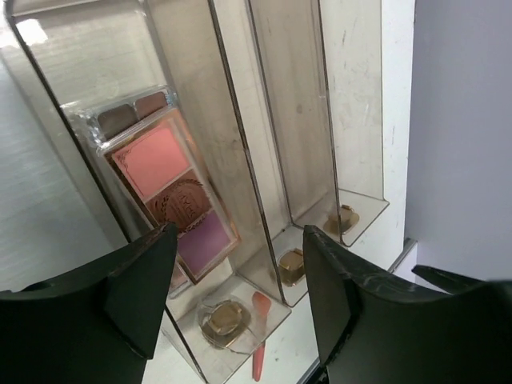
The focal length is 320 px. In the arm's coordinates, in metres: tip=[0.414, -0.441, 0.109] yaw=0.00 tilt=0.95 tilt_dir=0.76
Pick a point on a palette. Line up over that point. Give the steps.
Palette: pixel (152, 159)
Going straight down, the gripper lands at: (184, 208)
Error right in the picture ≈ -0.017 m
Error up in the picture ≈ 0.031 m
Picture right, in the arm's axes = (cos(yaw), sin(yaw)) = (cos(0.00), sin(0.00)) = (1.000, 0.000)
Picture up, in the arm's axes = (-sin(yaw), cos(yaw)) = (0.000, 1.000)
Move = error right × picture right + error up × picture up = -0.017 × (1.000, 0.000) + 0.031 × (0.000, 1.000) = (-0.017, 0.031) m
Target = tip + move = (0.414, -0.441) + (-0.017, 0.031) = (0.397, -0.410) m
Distance to move = √((-0.017)² + 0.031²) = 0.035 m
Already lined up (within 0.02 m)? 0.035 ≥ 0.02, so no
